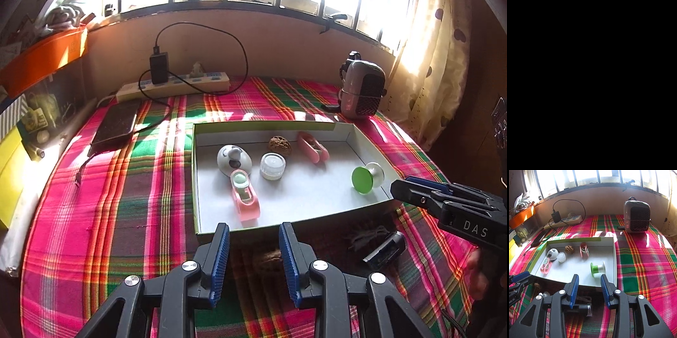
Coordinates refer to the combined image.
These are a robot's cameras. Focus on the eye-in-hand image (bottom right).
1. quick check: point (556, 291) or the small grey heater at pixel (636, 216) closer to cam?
Point (556, 291).
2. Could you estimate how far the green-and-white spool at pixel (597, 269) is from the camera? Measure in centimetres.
17 cm.
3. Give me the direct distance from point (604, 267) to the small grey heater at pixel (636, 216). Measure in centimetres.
22 cm.
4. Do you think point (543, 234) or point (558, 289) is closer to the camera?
Point (558, 289).
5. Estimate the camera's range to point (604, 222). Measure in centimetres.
39 cm.
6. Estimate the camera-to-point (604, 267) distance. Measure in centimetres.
16 cm.
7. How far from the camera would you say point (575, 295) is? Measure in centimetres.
8 cm.
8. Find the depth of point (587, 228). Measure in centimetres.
36 cm.
